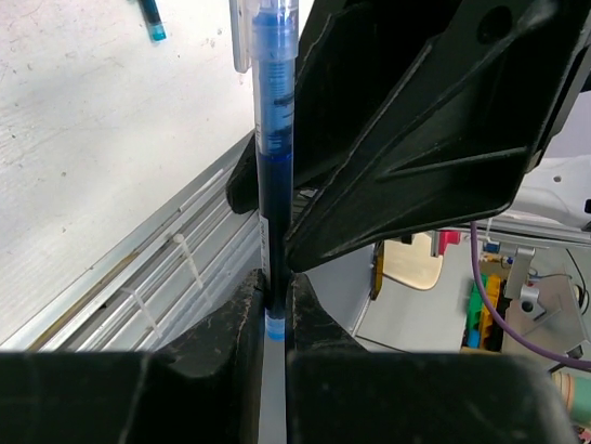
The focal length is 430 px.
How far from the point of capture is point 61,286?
11.30 inches

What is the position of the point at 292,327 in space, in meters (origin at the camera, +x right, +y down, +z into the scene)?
(-0.001, 0.023, 0.093)

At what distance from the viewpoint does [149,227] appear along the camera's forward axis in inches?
14.07

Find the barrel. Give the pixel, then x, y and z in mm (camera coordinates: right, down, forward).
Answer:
(275,165), at (-5, -15, 110)

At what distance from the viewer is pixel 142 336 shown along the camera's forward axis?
0.368 meters

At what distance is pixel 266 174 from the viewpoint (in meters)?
0.112

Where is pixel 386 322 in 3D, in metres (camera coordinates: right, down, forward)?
(0.589, 0.645, 2.721)

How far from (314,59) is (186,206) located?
288 mm

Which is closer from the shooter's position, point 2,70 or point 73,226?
point 2,70

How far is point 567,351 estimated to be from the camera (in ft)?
2.417

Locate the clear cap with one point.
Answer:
(263, 12)

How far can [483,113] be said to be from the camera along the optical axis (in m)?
0.131

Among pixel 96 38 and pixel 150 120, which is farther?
pixel 150 120

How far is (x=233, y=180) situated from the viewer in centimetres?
13.9

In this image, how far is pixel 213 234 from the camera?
441mm

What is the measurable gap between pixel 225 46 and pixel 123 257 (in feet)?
0.721

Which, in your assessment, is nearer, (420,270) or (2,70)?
(2,70)

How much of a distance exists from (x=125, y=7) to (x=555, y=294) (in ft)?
3.180

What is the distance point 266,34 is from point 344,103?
0.064m
